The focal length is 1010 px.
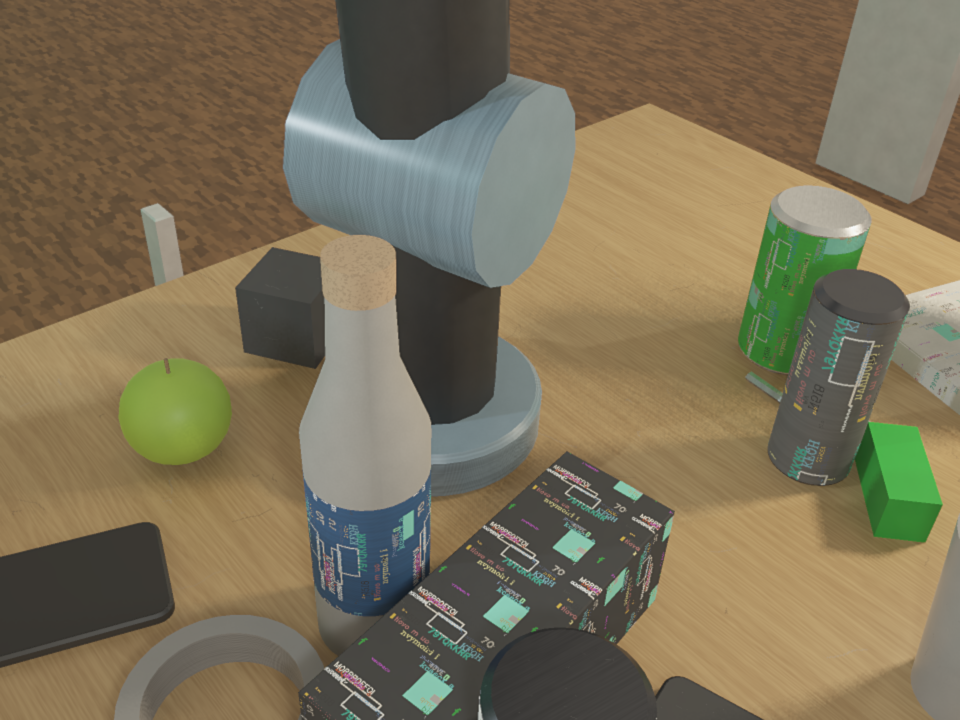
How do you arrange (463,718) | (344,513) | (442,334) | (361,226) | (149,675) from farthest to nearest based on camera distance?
(442,334)
(361,226)
(149,675)
(344,513)
(463,718)

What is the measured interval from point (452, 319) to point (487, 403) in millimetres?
85

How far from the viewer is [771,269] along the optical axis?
2.250 feet

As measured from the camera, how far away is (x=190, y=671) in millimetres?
510

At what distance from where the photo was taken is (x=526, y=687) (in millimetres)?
375

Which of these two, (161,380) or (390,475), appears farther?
(161,380)

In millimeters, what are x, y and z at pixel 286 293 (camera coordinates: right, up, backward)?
(-132, 45, -686)

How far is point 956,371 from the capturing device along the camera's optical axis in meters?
0.707

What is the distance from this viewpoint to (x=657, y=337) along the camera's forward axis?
0.757 metres

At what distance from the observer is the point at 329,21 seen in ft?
12.415

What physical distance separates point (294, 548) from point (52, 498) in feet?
0.504

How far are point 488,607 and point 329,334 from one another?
0.487 ft

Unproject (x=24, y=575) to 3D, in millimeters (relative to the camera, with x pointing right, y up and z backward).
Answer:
(-248, -117, -549)

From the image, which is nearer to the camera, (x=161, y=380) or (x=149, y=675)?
(x=149, y=675)

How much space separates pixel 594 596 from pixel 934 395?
1.222 feet

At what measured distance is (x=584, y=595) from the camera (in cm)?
47.1

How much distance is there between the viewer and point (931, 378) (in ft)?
2.343
